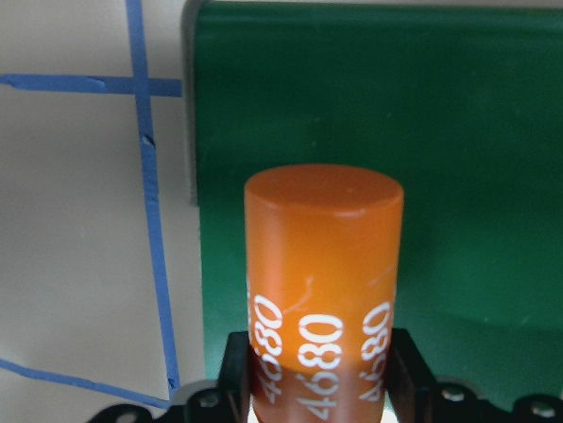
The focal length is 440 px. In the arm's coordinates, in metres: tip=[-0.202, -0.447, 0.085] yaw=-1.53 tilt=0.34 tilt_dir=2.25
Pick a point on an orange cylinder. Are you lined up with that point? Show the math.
Orange cylinder: at (324, 221)
Where the gripper would land: (316, 354)
Gap right in the image ≈ 0.009 m
Gap up in the image ≈ 0.064 m
Image right, in the arm's axes = (cos(yaw), sin(yaw)) = (cos(-1.53), sin(-1.53)) = (0.041, -0.999)
Image up, in the arm's axes = (-sin(yaw), cos(yaw)) = (0.999, 0.041)
Move = gap right * image right + gap up * image up = 0.009 * (0.041, -0.999) + 0.064 * (0.999, 0.041) = (0.064, -0.006) m
Goal = tip + move = (-0.202, -0.447) + (0.064, -0.006) = (-0.138, -0.453) m
Distance to move = sqrt(0.064^2 + (-0.006)^2) = 0.064 m
Lined up (within 0.02 m)? 0.064 >= 0.02, so no
